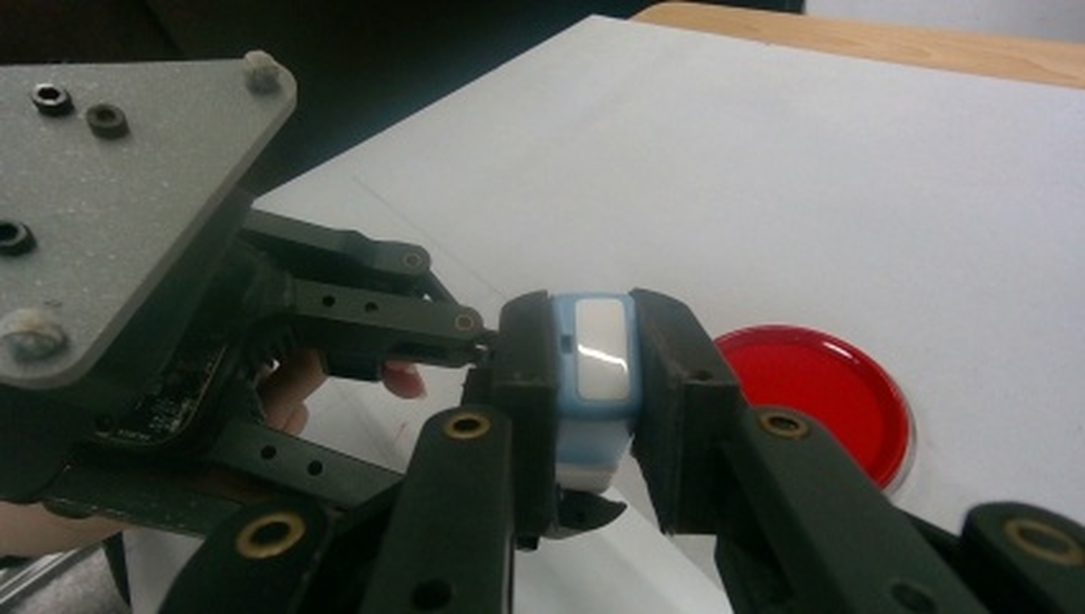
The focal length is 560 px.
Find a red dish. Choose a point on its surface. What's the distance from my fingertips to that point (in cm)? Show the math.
Where the fingertips would meet: pixel (585, 338), depth: about 11.2 cm
Red dish: pixel (817, 385), depth: about 19.7 cm
Forward = object depth - fingertip depth = 19.7 - 11.2 = 8.5 cm
Right of the fingertips: about 9.0 cm
Down from the fingertips: about 2.2 cm
Total distance = sqrt(forward^2 + right^2 + down^2) = sqrt(8.5^2 + 9.0^2 + 2.2^2) = 12.6 cm
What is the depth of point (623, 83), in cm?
42.5
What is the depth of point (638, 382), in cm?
8.8
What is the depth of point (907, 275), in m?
0.238
